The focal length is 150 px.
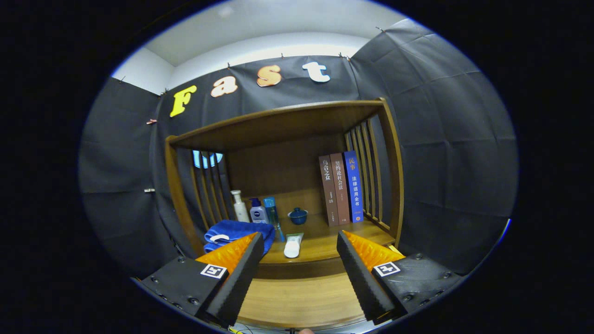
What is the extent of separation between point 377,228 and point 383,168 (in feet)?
1.701

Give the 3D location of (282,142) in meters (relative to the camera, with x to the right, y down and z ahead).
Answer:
(-0.075, -0.143, 0.607)

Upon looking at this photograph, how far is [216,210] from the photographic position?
472 millimetres

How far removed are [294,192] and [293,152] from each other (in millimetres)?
189

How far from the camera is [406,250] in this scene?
696 millimetres

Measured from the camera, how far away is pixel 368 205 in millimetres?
472

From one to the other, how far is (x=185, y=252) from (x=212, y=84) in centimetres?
174.4

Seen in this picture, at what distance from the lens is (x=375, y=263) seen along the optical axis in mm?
74

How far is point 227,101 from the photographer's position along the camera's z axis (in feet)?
3.110

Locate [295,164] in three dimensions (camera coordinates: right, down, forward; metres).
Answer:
(-0.019, -0.038, 0.614)

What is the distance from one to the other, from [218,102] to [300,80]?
2.220 feet

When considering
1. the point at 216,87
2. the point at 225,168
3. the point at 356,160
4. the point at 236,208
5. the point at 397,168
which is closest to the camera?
the point at 397,168

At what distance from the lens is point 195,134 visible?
0.278 m

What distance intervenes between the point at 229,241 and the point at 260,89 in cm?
113.9

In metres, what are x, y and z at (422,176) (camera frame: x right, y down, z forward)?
(0.661, 0.023, 0.627)

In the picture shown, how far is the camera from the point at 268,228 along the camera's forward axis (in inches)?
16.54

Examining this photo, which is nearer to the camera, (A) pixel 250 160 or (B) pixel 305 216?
(B) pixel 305 216

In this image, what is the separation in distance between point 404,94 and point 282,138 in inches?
31.57

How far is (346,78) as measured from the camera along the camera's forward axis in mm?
993

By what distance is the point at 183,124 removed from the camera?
90.1 centimetres

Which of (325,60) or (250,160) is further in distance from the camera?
(325,60)

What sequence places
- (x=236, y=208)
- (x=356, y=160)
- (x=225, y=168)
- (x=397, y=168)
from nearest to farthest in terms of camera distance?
(x=397, y=168) < (x=356, y=160) < (x=236, y=208) < (x=225, y=168)

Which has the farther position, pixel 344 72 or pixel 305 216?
pixel 344 72
